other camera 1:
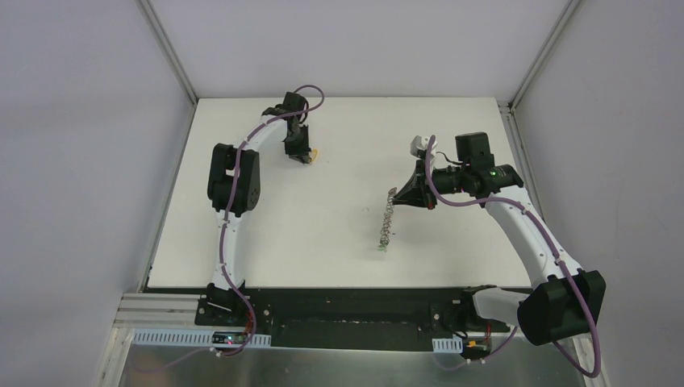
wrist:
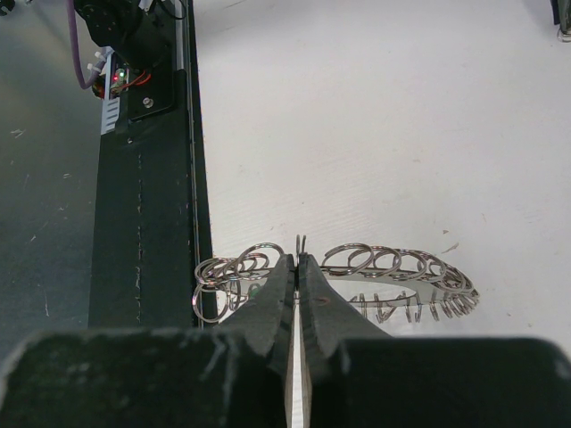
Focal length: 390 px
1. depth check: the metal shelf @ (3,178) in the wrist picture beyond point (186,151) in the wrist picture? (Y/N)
Y
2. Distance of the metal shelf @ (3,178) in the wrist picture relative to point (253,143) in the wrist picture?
38.6 centimeters
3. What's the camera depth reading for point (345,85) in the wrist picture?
43.8 centimeters
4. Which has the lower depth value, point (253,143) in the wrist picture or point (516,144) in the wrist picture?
point (516,144) in the wrist picture
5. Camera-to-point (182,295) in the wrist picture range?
40.8 centimeters
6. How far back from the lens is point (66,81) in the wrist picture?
59.6 centimeters
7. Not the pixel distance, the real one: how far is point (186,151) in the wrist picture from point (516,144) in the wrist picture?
35.9 centimeters
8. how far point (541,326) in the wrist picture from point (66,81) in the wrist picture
68.0 centimeters
